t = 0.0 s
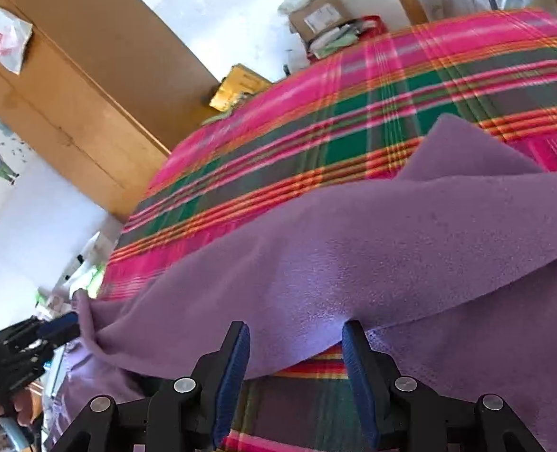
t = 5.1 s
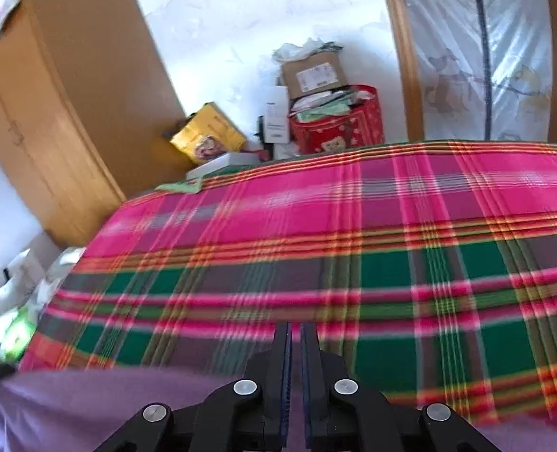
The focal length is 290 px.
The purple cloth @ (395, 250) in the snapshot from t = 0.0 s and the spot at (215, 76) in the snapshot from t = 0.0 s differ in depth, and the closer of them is the purple cloth @ (395, 250) in the snapshot from t = 0.0 s.
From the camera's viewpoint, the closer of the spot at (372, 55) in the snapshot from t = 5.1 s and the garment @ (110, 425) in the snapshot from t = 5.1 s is the garment @ (110, 425) in the snapshot from t = 5.1 s.
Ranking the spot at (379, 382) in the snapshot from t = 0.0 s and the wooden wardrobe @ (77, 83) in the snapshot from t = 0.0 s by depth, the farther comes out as the wooden wardrobe @ (77, 83) in the snapshot from t = 0.0 s.
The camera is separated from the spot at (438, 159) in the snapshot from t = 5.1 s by 29.0 cm.
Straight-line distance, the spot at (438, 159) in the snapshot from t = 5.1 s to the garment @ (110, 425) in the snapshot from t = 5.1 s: 39.9 cm.
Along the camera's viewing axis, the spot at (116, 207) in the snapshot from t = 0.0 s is 149.7 cm out.
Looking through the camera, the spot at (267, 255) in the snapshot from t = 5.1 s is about 25.6 cm away.
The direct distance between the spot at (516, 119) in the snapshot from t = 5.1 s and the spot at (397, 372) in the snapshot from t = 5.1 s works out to 157.6 cm.
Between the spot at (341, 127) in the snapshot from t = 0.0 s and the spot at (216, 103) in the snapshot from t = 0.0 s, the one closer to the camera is the spot at (341, 127) in the snapshot from t = 0.0 s.
